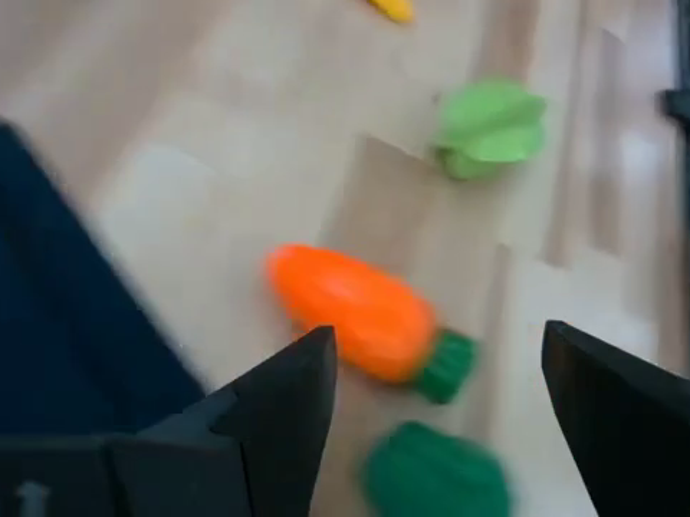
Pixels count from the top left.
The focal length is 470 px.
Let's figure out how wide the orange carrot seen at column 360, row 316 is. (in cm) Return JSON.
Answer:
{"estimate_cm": 3.7}
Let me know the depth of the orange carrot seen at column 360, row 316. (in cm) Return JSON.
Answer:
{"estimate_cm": 17.4}
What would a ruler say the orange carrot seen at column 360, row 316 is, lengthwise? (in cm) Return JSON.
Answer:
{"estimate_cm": 8.9}
